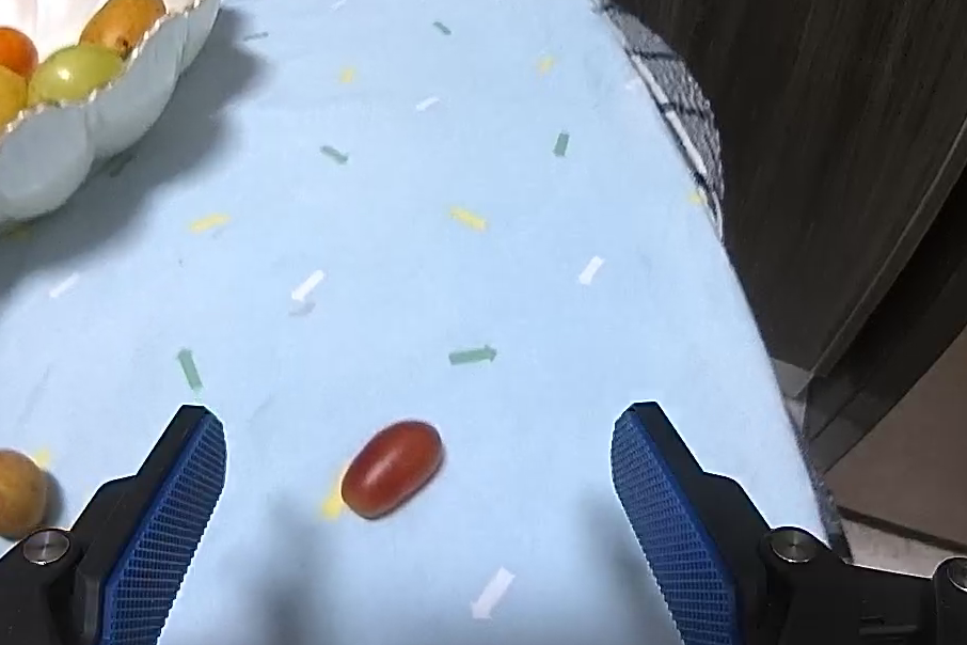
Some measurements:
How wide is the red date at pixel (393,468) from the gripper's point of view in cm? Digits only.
1.8

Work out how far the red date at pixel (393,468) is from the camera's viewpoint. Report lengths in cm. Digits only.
15.9

